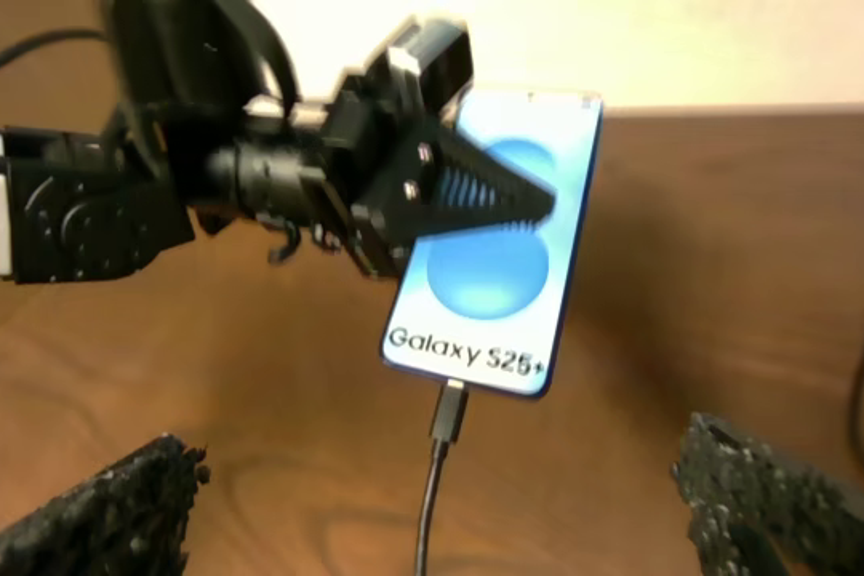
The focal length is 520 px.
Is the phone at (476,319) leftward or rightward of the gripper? Right.
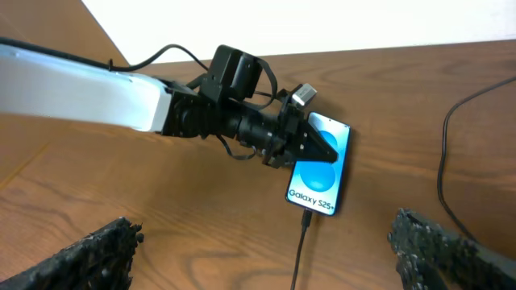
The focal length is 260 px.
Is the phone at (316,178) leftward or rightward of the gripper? Right.
